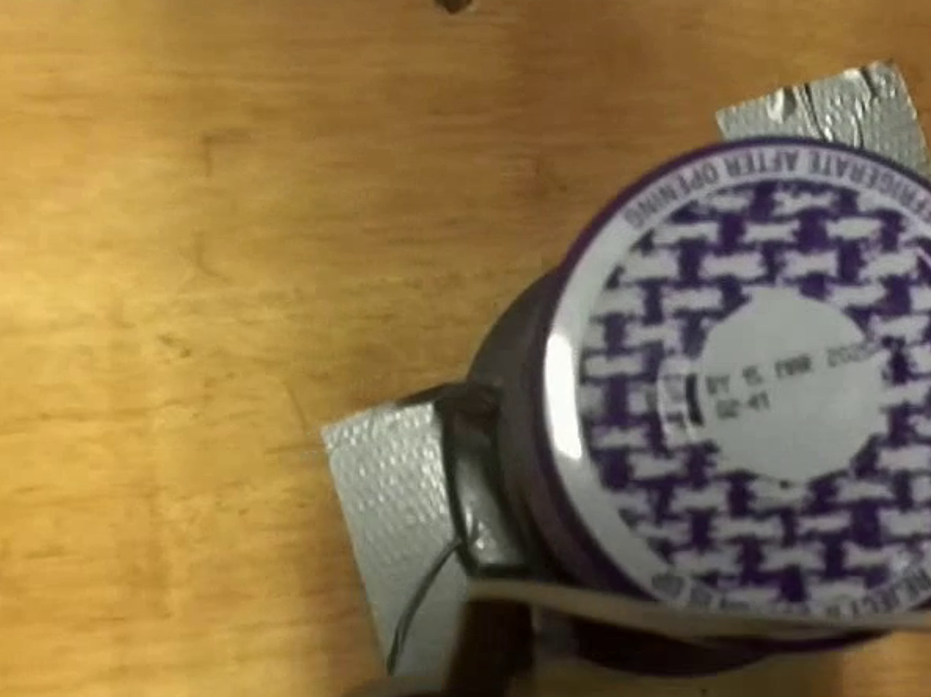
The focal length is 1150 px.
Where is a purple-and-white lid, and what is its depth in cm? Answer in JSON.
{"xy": [787, 377], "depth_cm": 14.4}
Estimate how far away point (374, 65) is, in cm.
27.9
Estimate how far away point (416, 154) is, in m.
0.279
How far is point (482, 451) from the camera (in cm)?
27.2
